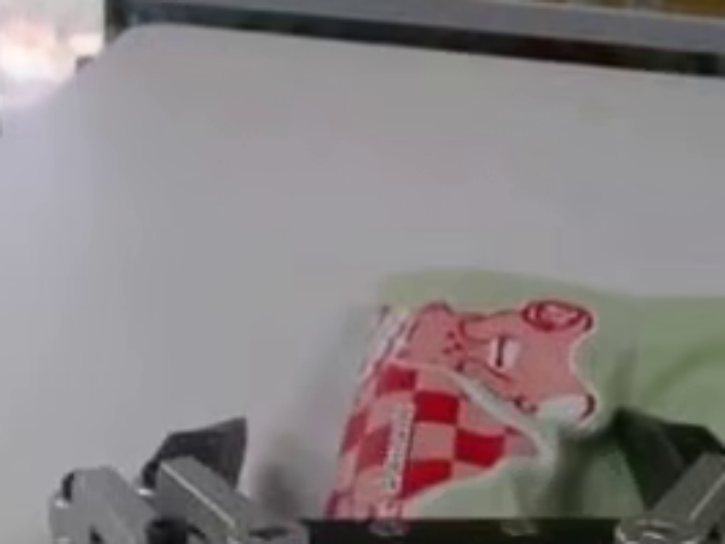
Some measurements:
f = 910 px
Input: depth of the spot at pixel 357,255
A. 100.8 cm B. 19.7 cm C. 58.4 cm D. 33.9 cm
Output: D
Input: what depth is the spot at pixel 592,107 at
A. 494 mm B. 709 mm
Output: A
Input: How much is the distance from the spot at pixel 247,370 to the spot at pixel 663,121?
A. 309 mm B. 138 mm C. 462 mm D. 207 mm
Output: A
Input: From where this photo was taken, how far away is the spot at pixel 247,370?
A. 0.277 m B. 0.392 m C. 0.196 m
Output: A
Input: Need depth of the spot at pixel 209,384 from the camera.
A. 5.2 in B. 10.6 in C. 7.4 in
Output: B
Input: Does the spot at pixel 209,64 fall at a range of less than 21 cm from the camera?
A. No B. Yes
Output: A
